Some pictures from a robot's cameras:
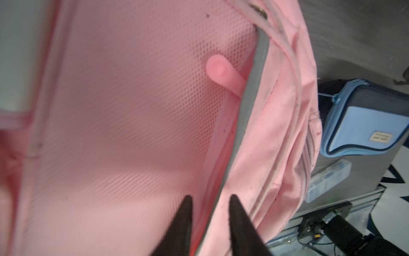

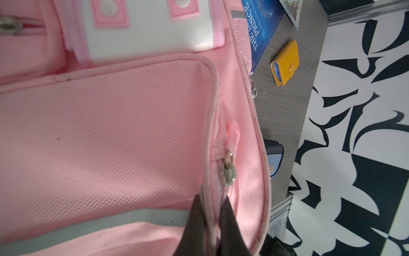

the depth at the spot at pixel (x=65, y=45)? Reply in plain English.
The estimated depth of the spot at pixel (x=65, y=45) from the camera is 9.7 cm.

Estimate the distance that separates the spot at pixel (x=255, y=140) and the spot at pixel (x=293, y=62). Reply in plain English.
From the spot at pixel (x=255, y=140) to the spot at pixel (x=293, y=62) it is 39.0 cm.

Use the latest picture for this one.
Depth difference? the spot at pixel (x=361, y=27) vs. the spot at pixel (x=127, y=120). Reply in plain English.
Subtracting the depth of the spot at pixel (x=127, y=120) from that of the spot at pixel (x=361, y=27) gives 43.3 cm.

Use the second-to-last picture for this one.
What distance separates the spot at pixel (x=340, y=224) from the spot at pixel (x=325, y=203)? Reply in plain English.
The spot at pixel (x=340, y=224) and the spot at pixel (x=325, y=203) sit about 4.6 cm from each other.

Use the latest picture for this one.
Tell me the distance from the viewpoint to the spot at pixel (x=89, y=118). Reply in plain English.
Measured from the camera, the spot at pixel (x=89, y=118) is 9.3 cm away.

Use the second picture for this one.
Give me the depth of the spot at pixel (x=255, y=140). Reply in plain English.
The distance from the camera to the spot at pixel (x=255, y=140) is 12.4 cm.

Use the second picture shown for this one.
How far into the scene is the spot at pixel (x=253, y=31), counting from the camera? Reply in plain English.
The range from the camera to the spot at pixel (x=253, y=31) is 30.7 cm.

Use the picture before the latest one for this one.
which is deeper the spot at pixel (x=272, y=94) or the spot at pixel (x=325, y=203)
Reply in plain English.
Of the spot at pixel (x=272, y=94) and the spot at pixel (x=325, y=203), the more distant from the viewpoint is the spot at pixel (x=325, y=203).

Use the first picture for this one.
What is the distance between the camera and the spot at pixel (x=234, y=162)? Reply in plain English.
The distance between the camera and the spot at pixel (x=234, y=162) comes out to 9.6 cm.

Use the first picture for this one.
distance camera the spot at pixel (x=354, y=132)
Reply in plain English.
The z-distance from the camera to the spot at pixel (x=354, y=132) is 22.1 cm.

